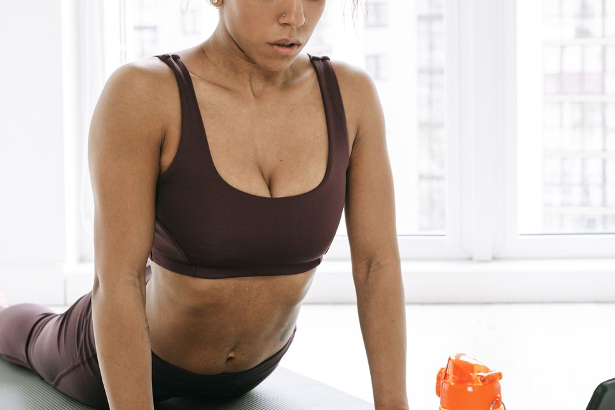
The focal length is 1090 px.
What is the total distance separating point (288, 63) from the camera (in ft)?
5.37

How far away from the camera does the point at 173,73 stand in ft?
5.41

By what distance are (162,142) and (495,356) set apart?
111 centimetres

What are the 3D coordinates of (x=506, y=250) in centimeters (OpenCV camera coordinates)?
(61, 14, 330)

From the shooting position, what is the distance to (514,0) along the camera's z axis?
10.7 feet

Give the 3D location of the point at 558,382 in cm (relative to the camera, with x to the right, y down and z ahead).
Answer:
(51, 36, 217)

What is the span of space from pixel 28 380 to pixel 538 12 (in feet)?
6.19

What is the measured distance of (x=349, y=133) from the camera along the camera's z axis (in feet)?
5.73

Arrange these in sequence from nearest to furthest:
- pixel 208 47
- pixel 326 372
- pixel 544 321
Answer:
pixel 208 47, pixel 326 372, pixel 544 321

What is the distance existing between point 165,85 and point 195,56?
98 millimetres

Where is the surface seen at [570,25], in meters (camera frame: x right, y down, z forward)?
(0.81, -0.56, 3.29)

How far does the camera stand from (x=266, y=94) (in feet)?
5.58

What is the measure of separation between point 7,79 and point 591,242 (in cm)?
179

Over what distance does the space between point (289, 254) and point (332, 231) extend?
0.29 feet

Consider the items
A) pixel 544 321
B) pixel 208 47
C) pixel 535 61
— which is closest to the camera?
pixel 208 47

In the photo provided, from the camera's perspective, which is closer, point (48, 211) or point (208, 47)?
point (208, 47)

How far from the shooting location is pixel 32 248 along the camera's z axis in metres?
3.24

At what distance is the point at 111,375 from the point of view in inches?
62.4

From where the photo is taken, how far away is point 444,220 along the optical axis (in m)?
3.34

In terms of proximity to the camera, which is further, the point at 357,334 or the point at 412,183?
the point at 412,183

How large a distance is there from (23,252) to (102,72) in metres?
0.58

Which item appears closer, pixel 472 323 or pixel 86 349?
pixel 86 349

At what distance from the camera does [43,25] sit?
3.18 metres
